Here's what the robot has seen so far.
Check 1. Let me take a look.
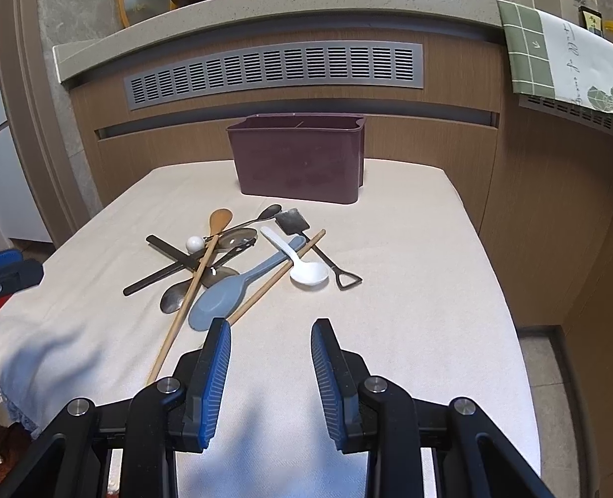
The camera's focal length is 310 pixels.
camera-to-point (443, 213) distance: 38.1 centimetres
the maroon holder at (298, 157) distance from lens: 38.8 centimetres
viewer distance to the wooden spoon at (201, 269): 29.1 centimetres
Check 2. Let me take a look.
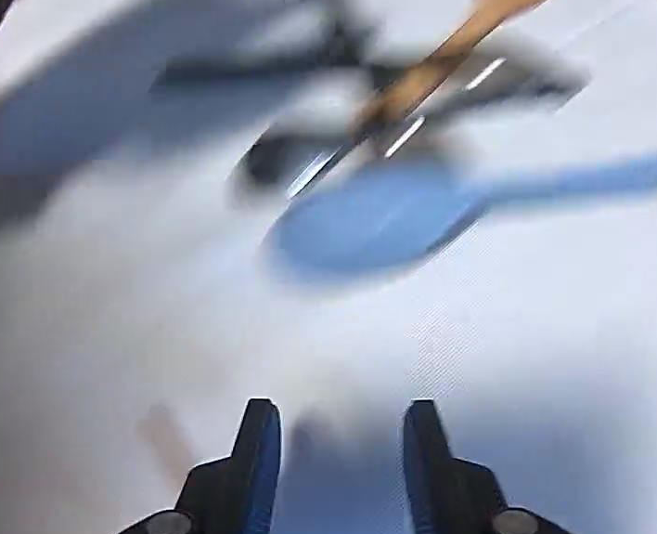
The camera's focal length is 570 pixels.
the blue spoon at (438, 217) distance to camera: 16.1 centimetres
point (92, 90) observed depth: 24.0 centimetres
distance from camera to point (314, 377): 15.8 centimetres
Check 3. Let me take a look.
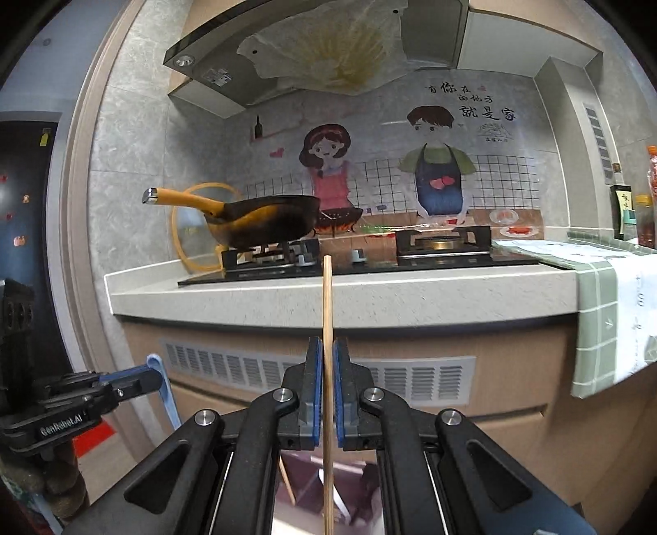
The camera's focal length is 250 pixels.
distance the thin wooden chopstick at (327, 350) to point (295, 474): 29.0 centimetres
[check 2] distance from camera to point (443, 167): 17.1 centimetres
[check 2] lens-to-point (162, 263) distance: 18.4 centimetres
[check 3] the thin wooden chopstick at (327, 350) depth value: 11.9 centimetres
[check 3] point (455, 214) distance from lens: 74.5 centimetres
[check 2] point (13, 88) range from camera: 25.6 centimetres
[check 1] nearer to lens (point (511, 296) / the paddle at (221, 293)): the paddle at (221, 293)
